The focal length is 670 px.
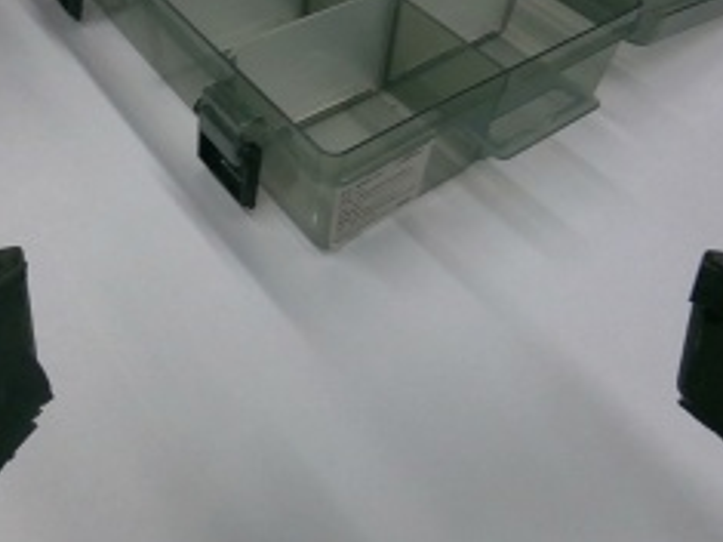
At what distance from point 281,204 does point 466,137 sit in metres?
0.059

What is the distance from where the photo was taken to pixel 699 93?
0.851 feet

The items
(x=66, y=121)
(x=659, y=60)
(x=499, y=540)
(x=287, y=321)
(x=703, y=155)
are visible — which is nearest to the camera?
(x=499, y=540)

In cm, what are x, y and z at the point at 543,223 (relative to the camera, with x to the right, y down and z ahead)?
(5.6, -1.5, 21.4)

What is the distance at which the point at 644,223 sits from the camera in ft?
0.716

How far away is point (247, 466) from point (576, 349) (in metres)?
0.093

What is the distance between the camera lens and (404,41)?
217mm

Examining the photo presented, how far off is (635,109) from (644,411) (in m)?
0.121

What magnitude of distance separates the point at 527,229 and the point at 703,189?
0.065 metres

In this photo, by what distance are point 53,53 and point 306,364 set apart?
15.8 cm

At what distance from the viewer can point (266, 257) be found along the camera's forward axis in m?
0.195

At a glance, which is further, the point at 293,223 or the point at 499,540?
the point at 293,223

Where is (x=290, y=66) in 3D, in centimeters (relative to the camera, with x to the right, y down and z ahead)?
(-2.2, -6.3, 20.2)

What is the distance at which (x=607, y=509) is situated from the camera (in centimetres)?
16.5

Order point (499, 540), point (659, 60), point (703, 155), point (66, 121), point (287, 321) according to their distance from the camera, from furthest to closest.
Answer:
point (659, 60) → point (703, 155) → point (66, 121) → point (287, 321) → point (499, 540)

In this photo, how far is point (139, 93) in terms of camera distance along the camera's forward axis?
22.9 cm

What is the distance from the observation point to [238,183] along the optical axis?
19.7cm

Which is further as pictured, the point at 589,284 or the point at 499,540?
the point at 589,284

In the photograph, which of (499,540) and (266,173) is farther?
(266,173)

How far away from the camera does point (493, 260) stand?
0.669 feet

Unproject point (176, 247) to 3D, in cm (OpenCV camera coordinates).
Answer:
(-5.5, -0.7, 19.3)

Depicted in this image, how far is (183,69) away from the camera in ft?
0.689

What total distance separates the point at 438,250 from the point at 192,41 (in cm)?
9.5
